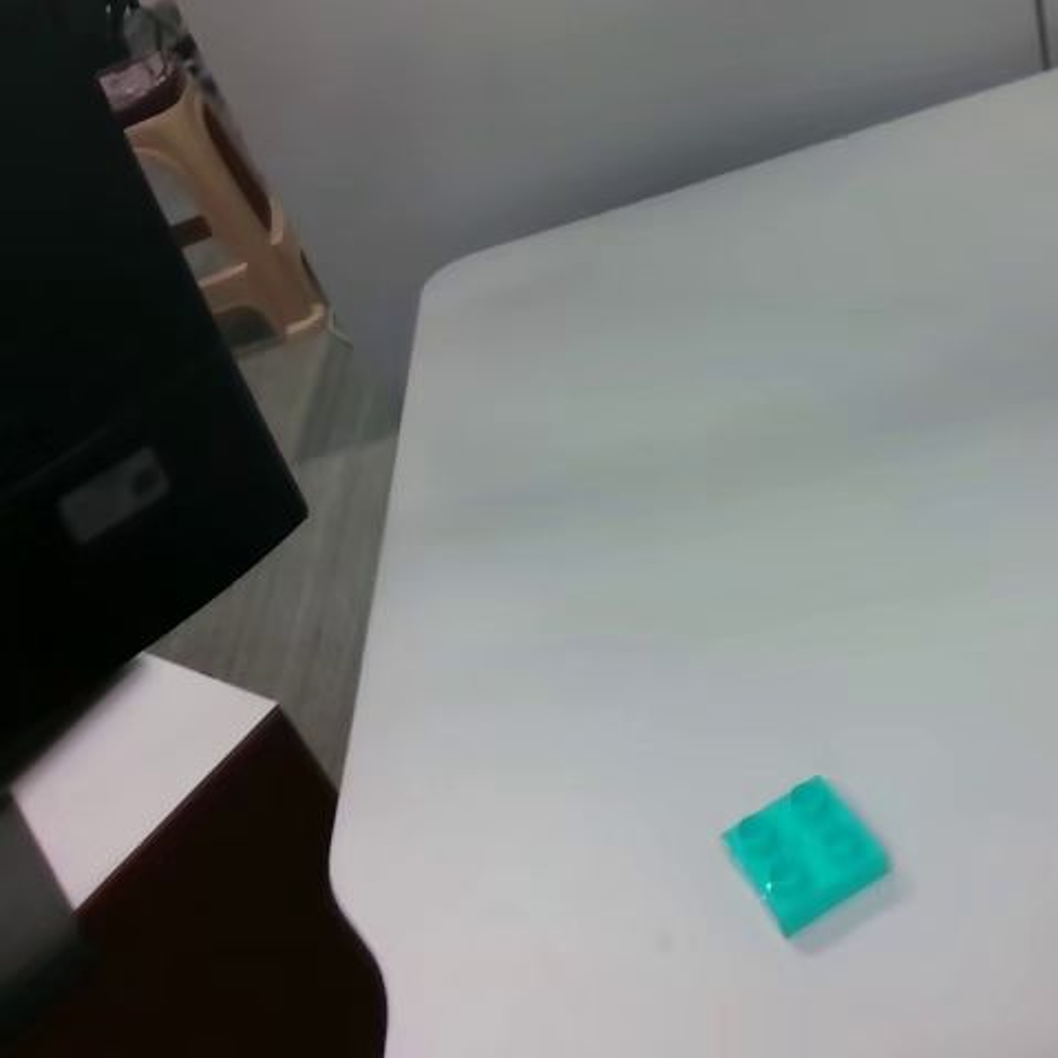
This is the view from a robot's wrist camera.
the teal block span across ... 0.03 metres
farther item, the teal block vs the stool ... the stool
